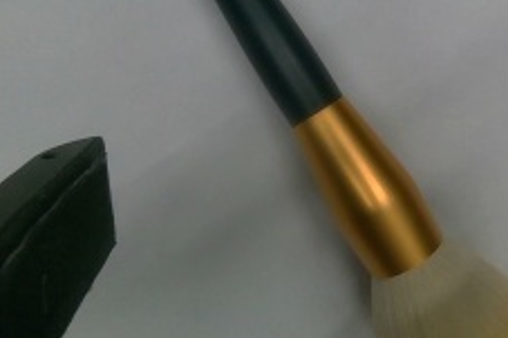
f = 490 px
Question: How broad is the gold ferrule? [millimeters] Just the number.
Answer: 22

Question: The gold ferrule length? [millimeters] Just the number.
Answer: 47

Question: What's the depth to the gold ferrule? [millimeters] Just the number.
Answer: 127

